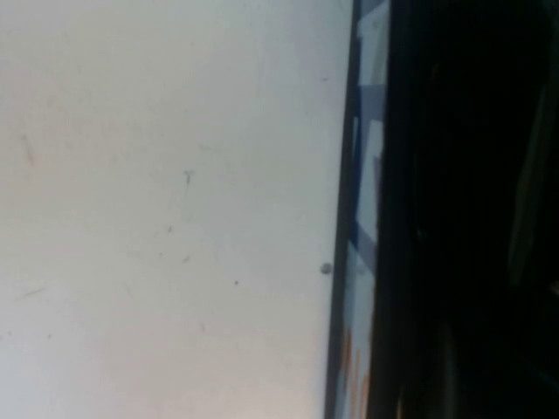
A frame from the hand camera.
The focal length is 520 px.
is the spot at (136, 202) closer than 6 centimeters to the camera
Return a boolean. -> False
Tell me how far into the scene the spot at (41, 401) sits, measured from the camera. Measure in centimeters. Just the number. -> 15.6
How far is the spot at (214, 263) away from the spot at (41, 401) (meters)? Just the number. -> 0.066
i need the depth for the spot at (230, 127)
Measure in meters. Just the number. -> 0.142
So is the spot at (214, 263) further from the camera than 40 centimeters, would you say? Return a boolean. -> False
